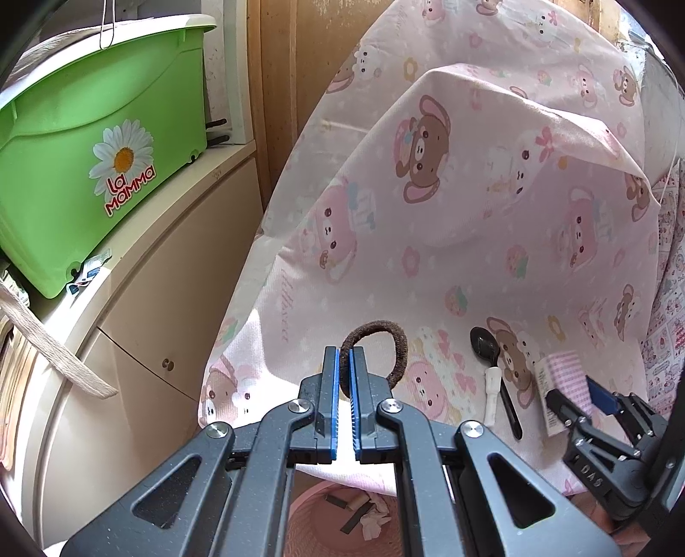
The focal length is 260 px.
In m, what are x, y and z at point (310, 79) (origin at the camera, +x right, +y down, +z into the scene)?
(-0.069, -0.469, 0.461)

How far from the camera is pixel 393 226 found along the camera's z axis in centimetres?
23.4

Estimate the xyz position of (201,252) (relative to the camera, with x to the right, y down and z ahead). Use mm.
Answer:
(-242, -59, 411)

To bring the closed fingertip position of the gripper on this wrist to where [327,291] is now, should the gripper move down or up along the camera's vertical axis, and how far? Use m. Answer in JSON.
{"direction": "up", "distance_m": 0.030}

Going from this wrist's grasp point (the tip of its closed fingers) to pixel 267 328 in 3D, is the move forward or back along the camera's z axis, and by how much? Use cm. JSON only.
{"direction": "forward", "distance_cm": 6.6}

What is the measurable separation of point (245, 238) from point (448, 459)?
22.23 inches

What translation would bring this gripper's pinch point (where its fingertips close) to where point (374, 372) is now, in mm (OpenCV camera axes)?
(27, 35, 74)

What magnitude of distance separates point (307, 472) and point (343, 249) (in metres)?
0.185

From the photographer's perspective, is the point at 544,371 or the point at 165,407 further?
the point at 165,407

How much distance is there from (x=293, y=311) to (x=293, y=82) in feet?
1.839

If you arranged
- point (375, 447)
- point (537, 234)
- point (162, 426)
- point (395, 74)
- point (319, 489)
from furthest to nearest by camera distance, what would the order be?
point (162, 426) → point (319, 489) → point (395, 74) → point (537, 234) → point (375, 447)

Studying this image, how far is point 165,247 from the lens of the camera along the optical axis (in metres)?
0.322

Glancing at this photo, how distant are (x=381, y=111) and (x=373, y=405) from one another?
0.288 meters

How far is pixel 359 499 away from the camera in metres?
0.432

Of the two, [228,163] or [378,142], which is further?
[228,163]

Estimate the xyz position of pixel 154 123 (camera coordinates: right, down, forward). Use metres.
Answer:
(-0.269, -0.235, 0.253)

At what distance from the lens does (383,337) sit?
224 millimetres

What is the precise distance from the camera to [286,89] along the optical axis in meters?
0.486

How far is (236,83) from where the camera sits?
1.098 feet

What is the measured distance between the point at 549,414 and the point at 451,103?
0.285m

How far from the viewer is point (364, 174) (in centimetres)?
20.2

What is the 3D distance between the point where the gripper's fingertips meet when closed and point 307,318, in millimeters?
94

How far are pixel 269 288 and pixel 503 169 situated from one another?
8.27 inches

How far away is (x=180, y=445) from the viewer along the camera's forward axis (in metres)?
0.424

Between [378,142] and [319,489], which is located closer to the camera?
[378,142]

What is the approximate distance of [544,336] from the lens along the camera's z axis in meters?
0.228

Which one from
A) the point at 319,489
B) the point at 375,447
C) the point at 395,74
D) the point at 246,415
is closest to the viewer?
the point at 375,447
